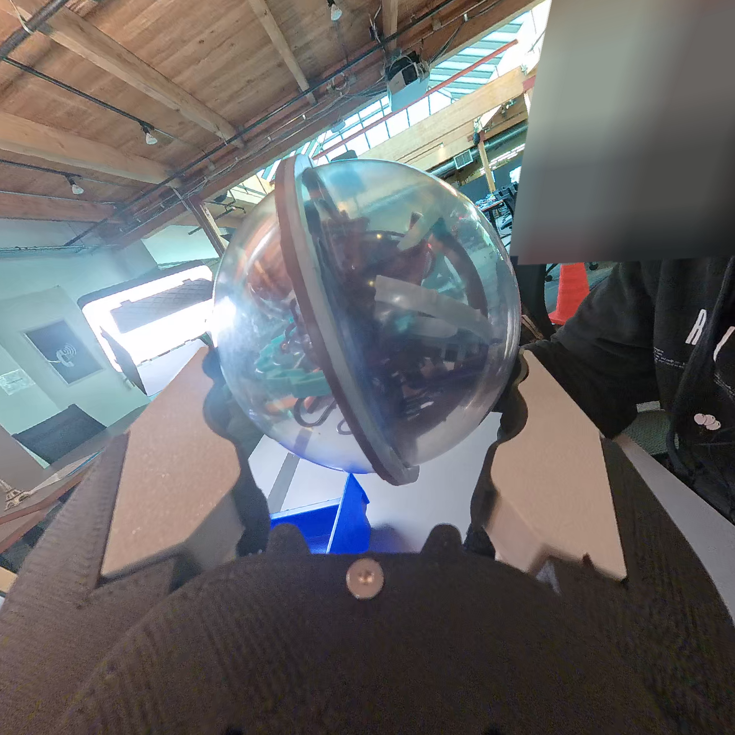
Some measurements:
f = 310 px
Can you measure the maze ball at [397, 302] to the spot at [64, 431]? (in centimetres) Tell me briefly.

roughly 296 centimetres

What depth would a depth sensor at the camera report for the maze ball at [397, 302]? (in centimetres) Tell me briefly.

Looks like 10 centimetres.

I want to know how far the spot at [27, 341] is from the blue bin at [318, 529]. (in centimetres) Tell me briefly.

Straight line: 546 centimetres.

Range to the blue bin at [318, 529]? (in centimetres) Tell me briefly.

I'd estimate 47 centimetres.

Please verify whether the lens is less than 200 centimetres from the spot at [250, 157]. True or false?

false

How far from the camera would you say the spot at [646, 488] is? (in centimetres) Tell me briefly.

About 7 centimetres.

closest to cam between the spot at [410, 59] and the spot at [125, 59]? Tell me briefly.

I'd say the spot at [125, 59].

